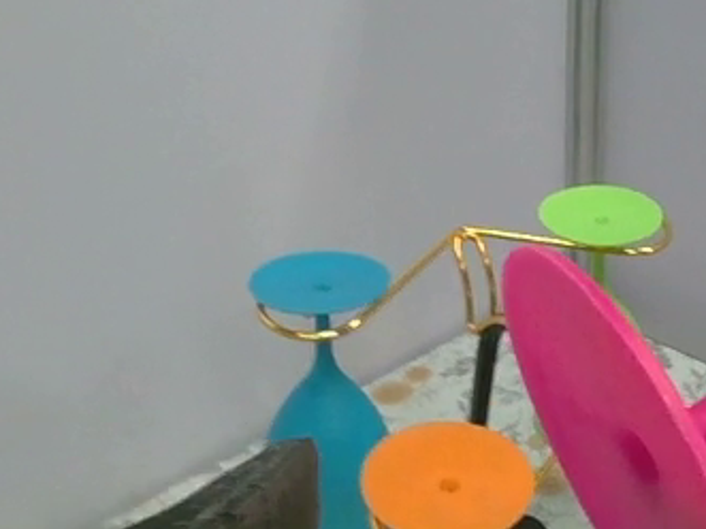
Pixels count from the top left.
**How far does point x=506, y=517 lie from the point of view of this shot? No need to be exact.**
0.37 m.

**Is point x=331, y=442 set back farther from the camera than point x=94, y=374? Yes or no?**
No.

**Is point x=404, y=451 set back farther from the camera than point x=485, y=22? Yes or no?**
No.

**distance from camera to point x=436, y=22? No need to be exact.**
0.85 m.

